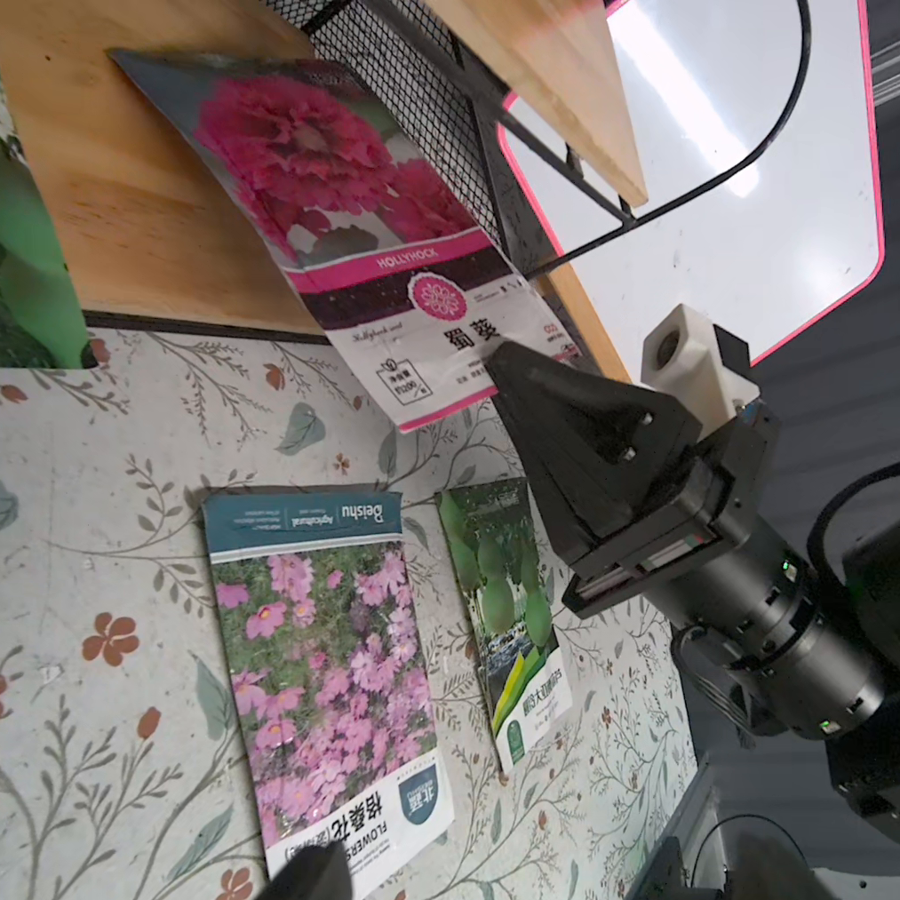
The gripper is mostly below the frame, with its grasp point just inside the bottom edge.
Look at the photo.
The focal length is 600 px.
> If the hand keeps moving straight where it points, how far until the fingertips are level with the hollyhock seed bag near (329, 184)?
Around 23.2 centimeters.
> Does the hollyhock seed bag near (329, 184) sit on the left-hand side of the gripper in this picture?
Yes.
